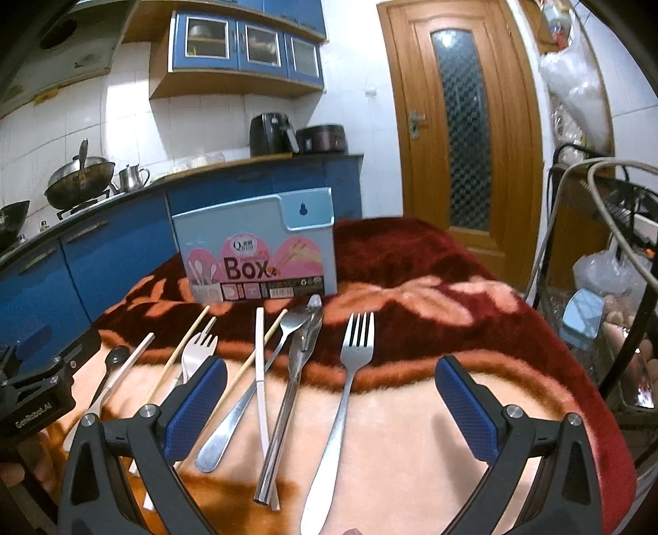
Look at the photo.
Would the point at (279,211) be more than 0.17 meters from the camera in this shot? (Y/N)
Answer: Y.
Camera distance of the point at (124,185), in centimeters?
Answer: Roughly 76.7 centimeters.
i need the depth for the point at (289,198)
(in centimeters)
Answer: Roughly 29.2 centimeters.
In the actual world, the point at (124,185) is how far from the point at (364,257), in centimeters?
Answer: Roughly 111.5 centimeters.
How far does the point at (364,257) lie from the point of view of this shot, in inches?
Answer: Roughly 13.6 inches.
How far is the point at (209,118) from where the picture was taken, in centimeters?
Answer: Roughly 108.3 centimeters.
